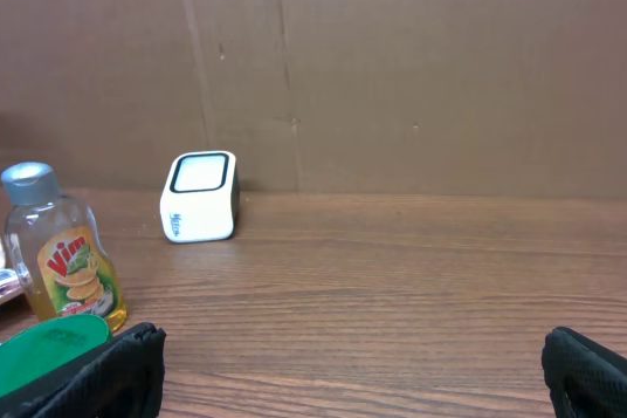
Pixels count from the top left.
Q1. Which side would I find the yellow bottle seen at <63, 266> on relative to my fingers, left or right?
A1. Confirmed: left.

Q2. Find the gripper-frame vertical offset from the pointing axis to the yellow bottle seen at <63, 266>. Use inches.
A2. It's 4.0 in down in the gripper's frame.

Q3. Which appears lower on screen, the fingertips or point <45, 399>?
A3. Point <45, 399> is lower in the picture.

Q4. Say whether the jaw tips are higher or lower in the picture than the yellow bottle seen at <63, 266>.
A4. In the picture, the jaw tips appear lower than the yellow bottle seen at <63, 266>.

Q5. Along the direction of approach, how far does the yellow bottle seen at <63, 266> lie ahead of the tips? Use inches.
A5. 7.3 in from the fingertips.

